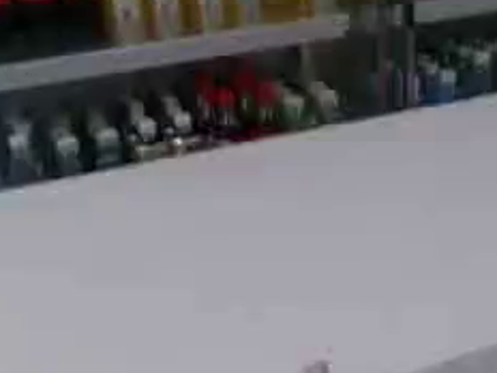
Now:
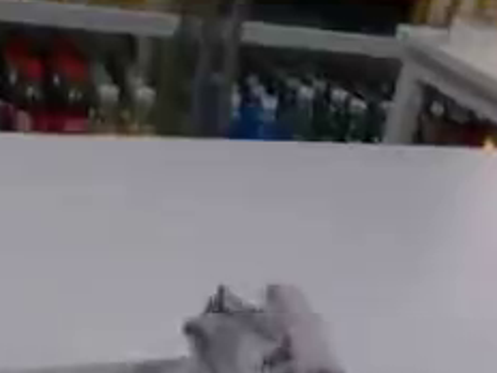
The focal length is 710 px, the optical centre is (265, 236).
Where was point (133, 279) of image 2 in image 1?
[493, 224]
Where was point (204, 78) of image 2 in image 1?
[383, 67]
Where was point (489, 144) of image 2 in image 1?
out of view
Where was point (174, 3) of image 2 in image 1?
[341, 2]
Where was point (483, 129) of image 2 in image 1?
out of view
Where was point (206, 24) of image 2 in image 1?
[379, 14]
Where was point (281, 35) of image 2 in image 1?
[449, 6]
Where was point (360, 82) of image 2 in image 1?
out of view
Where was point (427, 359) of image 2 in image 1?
out of view
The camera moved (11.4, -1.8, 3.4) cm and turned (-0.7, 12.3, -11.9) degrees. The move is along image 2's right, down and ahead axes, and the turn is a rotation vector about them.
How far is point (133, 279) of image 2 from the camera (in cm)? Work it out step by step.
In image 1: (493, 224)
Lens distortion: small
Without the rotation = (493, 224) rotated by (0.7, -12.3, 11.9) degrees = (333, 246)
Parallax in x = 333 - 133 = 200 px
Pixels from centre = 333 - 265 = 68 px
Depth = (focal length * move right - pixels from centre * move ahead) / parallax = (710 * 11.4 - 68 * 3.4) / 200 = (8094 - 231.2) / 200 = 7862.8 / 200 = 39.3 cm
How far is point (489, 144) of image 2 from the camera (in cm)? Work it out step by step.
In image 1: out of view, so can't triangulate
Depth by eye ~ 174.3 cm
